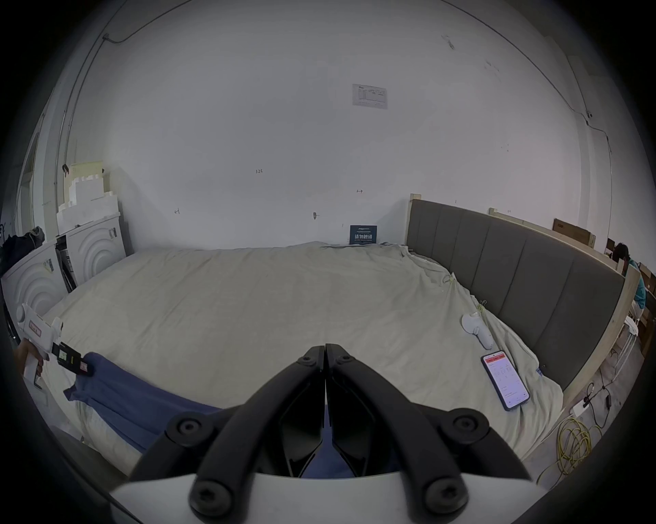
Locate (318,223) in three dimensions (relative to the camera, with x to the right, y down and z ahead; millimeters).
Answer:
(-59, -243, 1181)

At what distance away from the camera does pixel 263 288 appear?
0.66m

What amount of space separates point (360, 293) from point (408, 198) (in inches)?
33.63

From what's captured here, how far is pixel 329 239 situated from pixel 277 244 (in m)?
0.34

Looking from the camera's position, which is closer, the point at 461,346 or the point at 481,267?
the point at 461,346

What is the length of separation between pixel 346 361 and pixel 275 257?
35.84 inches

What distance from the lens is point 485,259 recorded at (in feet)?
1.64

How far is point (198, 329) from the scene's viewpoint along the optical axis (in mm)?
436

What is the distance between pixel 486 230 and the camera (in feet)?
1.63

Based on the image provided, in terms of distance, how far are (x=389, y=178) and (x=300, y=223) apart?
0.63 metres

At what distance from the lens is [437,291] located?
0.61 meters

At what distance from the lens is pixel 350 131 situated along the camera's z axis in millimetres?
981

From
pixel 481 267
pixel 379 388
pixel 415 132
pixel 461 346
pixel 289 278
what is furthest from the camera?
pixel 415 132

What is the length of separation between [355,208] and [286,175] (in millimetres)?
465

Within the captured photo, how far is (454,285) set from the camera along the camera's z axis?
0.61 m

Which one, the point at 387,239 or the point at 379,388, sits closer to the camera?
the point at 379,388

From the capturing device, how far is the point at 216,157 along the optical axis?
3.163 ft

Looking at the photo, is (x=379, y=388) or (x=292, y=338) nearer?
(x=379, y=388)

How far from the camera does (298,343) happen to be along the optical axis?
43.5cm

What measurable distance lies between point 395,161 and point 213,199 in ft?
3.85

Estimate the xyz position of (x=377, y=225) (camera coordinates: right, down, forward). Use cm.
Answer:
(31.3, -23.8, 121.1)

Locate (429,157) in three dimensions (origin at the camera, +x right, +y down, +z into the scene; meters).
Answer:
(0.670, -0.696, 1.054)

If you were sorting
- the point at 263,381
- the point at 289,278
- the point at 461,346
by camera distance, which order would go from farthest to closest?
the point at 289,278, the point at 461,346, the point at 263,381
